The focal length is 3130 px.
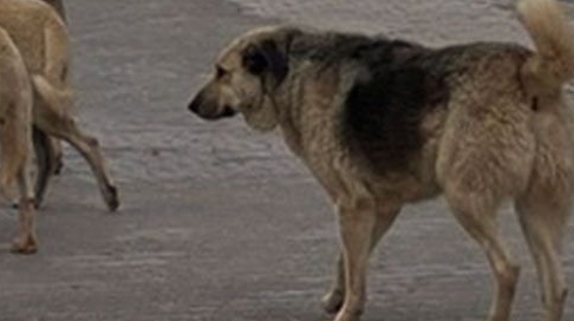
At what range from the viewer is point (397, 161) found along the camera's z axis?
10057 millimetres

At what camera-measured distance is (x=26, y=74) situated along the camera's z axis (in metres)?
11.8

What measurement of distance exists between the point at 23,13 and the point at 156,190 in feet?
3.98

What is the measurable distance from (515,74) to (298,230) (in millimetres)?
2696

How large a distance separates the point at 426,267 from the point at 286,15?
20.0 feet

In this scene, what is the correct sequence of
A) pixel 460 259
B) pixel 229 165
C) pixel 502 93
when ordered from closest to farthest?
pixel 502 93
pixel 460 259
pixel 229 165

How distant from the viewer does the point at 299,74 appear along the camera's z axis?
34.1 feet

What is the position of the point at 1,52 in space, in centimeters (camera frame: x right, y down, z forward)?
(-107, -41, 1174)

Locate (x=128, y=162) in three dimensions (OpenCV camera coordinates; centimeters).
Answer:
(-70, 1, 1387)

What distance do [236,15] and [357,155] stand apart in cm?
731

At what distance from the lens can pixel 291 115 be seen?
10.4 m

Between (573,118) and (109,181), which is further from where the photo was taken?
(109,181)

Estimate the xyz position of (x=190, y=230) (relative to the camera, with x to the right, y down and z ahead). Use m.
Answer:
(-0.38, 0.28, 12.33)

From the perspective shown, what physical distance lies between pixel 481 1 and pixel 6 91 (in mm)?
6707

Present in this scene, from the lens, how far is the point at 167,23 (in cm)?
1716

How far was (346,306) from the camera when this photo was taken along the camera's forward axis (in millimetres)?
10098

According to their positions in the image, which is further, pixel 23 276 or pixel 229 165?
pixel 229 165

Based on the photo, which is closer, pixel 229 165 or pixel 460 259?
pixel 460 259

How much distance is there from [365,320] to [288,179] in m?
3.01

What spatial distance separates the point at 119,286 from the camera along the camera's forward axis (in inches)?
437

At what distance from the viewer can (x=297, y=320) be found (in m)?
10.5

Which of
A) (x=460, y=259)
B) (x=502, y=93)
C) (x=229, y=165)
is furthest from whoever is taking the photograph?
(x=229, y=165)

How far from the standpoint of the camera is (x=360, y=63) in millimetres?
10266
